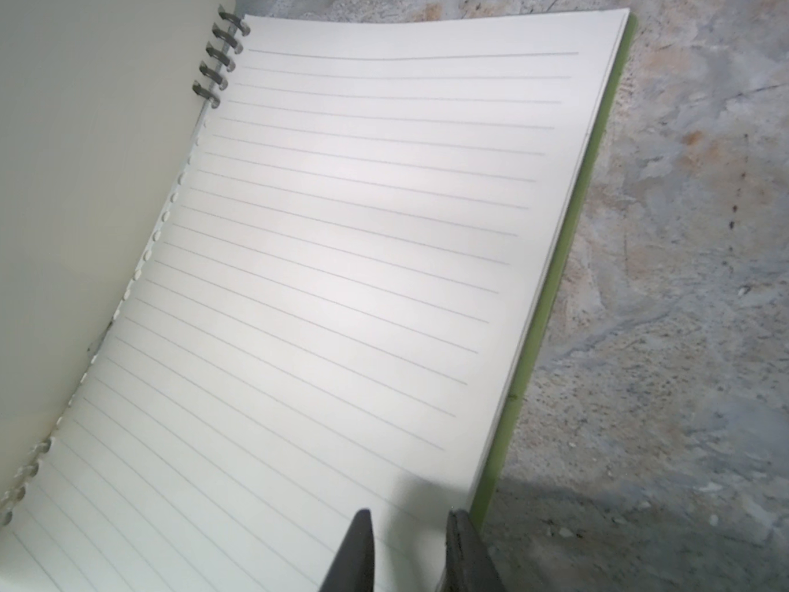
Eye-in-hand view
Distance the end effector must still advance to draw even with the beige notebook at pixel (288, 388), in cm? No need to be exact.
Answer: 4
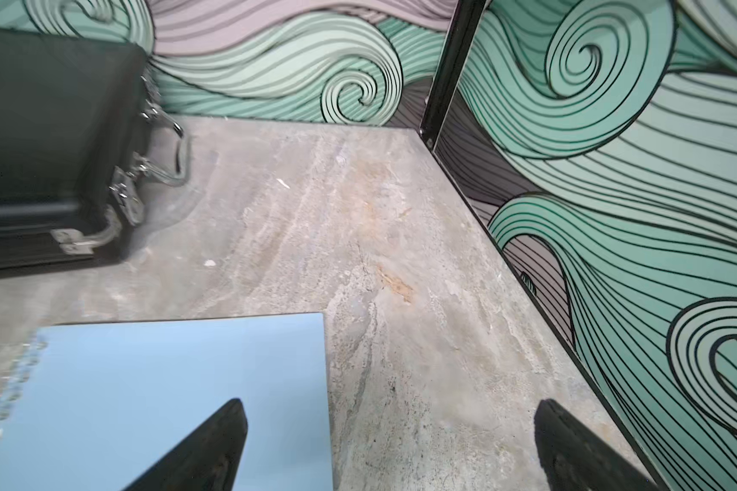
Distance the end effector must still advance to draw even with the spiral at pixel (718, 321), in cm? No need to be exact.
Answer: 13
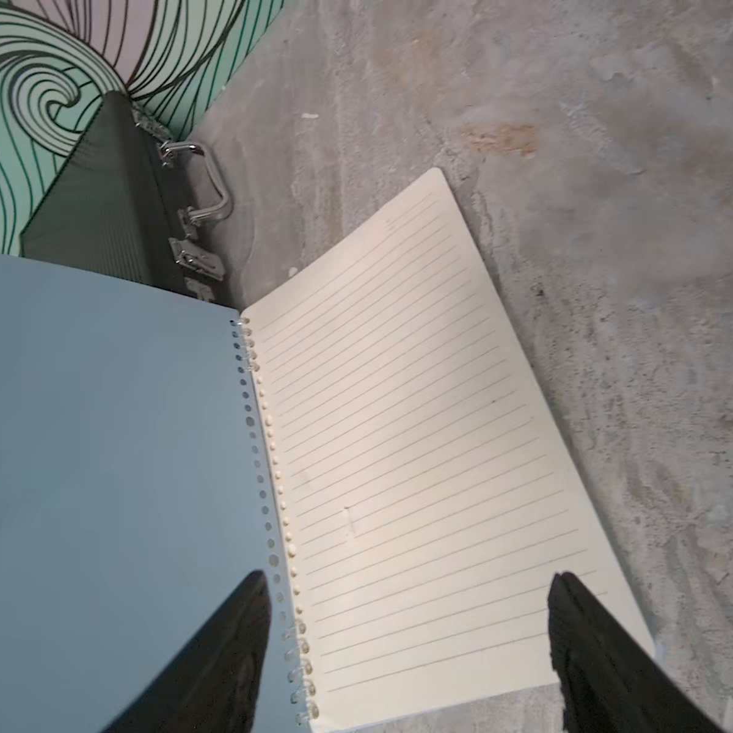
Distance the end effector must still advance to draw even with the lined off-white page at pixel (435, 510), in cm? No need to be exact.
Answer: 10
